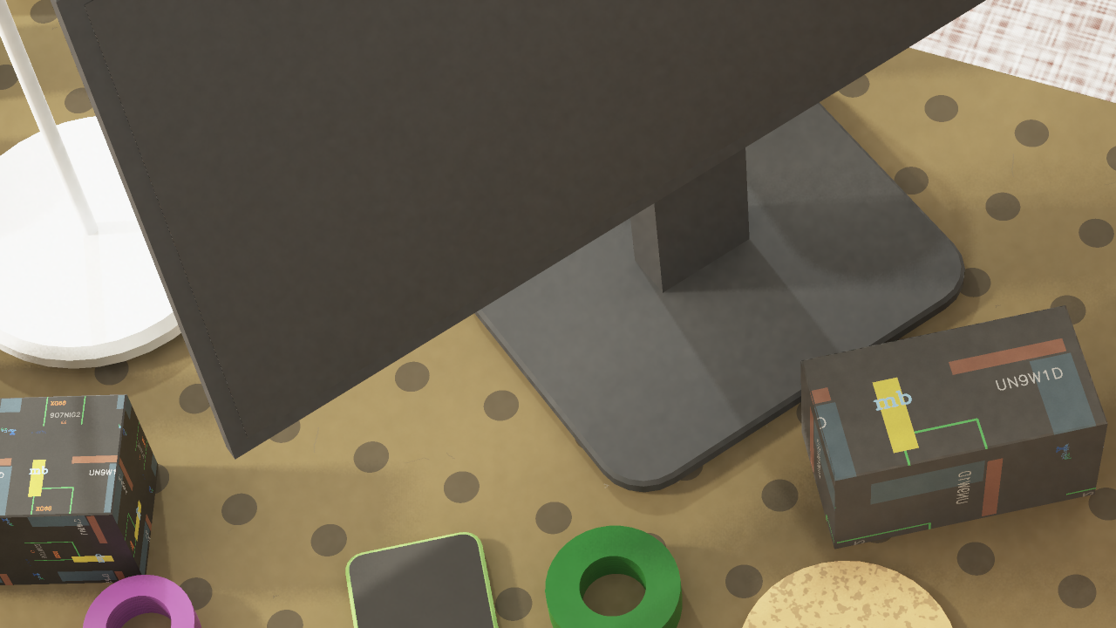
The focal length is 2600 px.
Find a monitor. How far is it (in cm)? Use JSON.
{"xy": [498, 167], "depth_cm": 114.7}
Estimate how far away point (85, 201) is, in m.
1.353
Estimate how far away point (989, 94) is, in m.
1.396
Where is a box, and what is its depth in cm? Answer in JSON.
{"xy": [951, 426], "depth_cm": 120.9}
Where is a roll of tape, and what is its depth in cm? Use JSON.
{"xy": [609, 559], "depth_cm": 124.9}
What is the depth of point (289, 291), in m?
1.121
